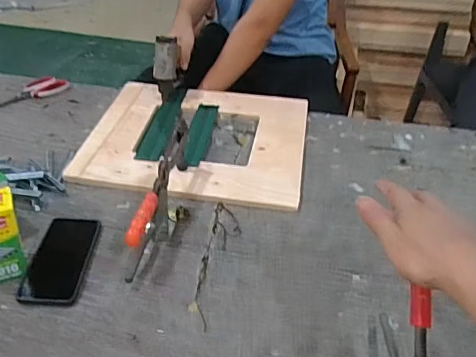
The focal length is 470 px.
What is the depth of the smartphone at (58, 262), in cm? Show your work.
Edge pixels: (73, 218), (43, 304)
Real size across the view ≈ 13.3 cm
Apparent size = √((73 - 43)² + (304 - 218)²) = 91 px
Distance from the camera = focal length · real size / apparent size = 470 · 13.3 / 91 = 68.7 cm
